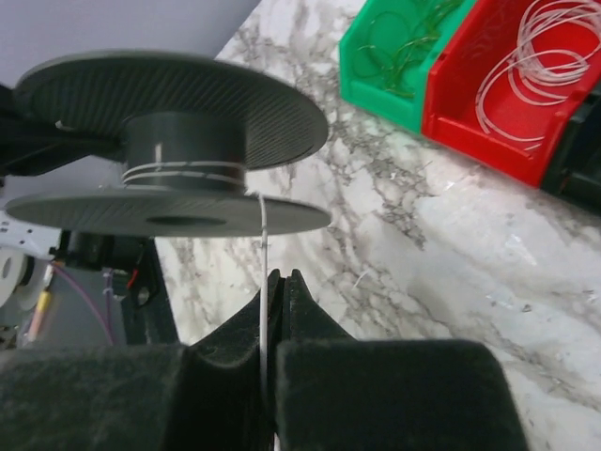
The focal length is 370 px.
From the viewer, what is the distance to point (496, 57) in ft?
1.158

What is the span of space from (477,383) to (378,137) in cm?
42.9

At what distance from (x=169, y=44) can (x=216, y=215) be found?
2.059 ft

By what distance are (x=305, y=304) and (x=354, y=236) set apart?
32.7 centimetres

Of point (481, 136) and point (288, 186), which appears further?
point (288, 186)

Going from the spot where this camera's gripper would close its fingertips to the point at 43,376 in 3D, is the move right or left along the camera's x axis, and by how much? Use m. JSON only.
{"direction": "left", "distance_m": 0.017}

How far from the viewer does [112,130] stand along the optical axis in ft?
0.800

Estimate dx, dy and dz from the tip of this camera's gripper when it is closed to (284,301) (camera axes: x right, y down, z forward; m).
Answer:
(0.000, 0.002, -0.042)

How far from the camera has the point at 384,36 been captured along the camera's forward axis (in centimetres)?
41.7

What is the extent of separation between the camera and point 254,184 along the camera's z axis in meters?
0.546

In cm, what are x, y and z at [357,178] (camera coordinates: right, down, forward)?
(6.4, -6.0, 43.9)

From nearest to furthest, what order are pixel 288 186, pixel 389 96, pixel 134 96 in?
pixel 134 96 → pixel 389 96 → pixel 288 186

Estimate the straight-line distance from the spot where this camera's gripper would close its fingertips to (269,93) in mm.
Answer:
109

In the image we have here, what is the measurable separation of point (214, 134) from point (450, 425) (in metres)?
0.216

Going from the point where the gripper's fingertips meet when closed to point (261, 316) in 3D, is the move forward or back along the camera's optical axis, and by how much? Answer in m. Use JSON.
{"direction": "back", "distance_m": 0.056}

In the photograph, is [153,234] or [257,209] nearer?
[257,209]

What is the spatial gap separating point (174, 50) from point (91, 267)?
0.438 meters

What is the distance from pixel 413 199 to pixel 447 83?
0.118 meters

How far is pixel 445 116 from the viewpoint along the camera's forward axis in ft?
1.125

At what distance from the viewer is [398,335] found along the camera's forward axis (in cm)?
36.4

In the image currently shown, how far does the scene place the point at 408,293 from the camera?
1.212 feet

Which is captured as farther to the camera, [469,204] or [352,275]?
[352,275]

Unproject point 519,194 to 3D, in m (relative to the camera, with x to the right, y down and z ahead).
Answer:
(0.196, -0.031, 0.330)

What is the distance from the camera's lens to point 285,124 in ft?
0.788

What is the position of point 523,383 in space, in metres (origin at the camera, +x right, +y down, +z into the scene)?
(0.178, 0.126, 0.295)

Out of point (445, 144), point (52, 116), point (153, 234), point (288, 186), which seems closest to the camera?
point (52, 116)

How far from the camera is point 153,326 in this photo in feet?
1.990
